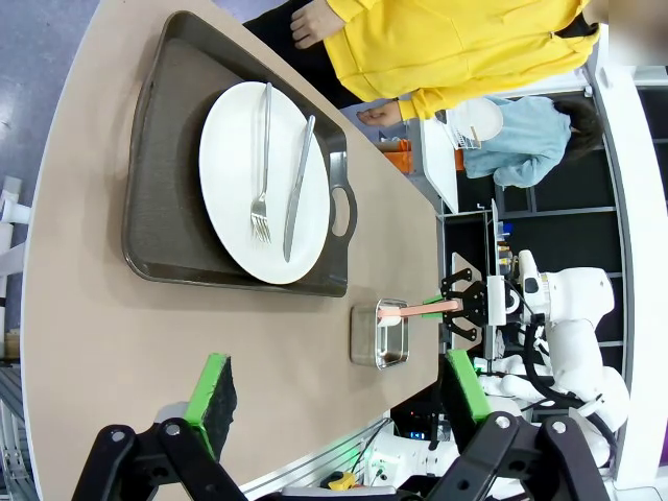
For point column 598, row 242 versus the plate at column 235, row 177, the deeper object is point column 598, row 242.
From the viewpoint of this photo, point column 239, row 175 is 0.4m away.
The distance from the camera to point column 621, row 320 is 3.4m.
Relative to the camera, point column 125, row 264 sits at a depth of 0.3m.
The distance between the lens and point column 655, row 291 is 2.9m.
Measured from the camera, point column 221, row 51 is 0.4m away.
Point column 594, row 191 is at a depth of 3.8m.
